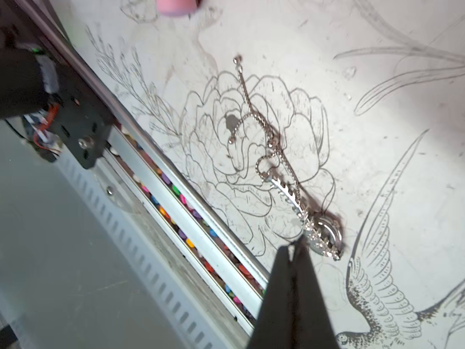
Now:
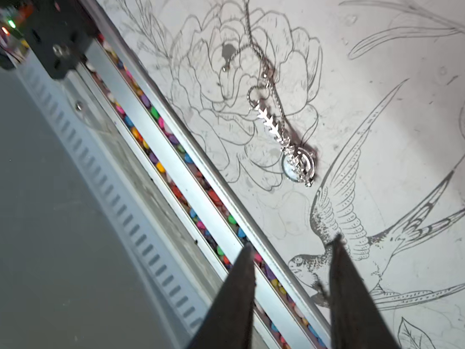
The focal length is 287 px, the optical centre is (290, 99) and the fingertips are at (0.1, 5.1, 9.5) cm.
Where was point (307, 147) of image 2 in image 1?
[329, 215]
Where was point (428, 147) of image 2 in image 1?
out of view
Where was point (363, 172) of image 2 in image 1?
[396, 239]
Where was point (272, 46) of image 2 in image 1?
[273, 111]
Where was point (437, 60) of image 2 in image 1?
[459, 104]
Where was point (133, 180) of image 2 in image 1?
[167, 258]
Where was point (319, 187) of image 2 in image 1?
[351, 258]
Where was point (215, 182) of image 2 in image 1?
[242, 255]
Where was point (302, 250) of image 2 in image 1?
[344, 326]
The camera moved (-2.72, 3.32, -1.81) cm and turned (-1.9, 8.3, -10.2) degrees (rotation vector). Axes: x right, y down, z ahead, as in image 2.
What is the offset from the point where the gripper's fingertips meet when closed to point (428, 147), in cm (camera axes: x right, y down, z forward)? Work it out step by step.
Match in image 1: out of view, so can't triangulate
Depth by eye ≈ 18.6 cm
Right of the camera ≈ 9.0 cm
Down from the camera ≈ 2.9 cm
From the fingertips = (right, down, depth) − fingertips = (9.0, 2.9, 18.6) − (0.1, 5.1, 9.5) = (8.9, -2.2, 9.1) cm
Is that point where the fingertips would close? no
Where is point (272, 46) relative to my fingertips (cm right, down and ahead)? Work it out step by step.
Match in image 1: (273, 111)
Lens distortion: small, but non-square pixels can throw off triangulation
Depth by eye ≈ 21.2 cm
Right of the camera ≈ -1.3 cm
Down from the camera ≈ -3.7 cm
From the fingertips = (right, down, depth) − fingertips = (-1.3, -3.7, 21.2) − (0.1, 5.1, 9.5) = (-1.4, -8.8, 11.7) cm
Is that point where the fingertips would close? no
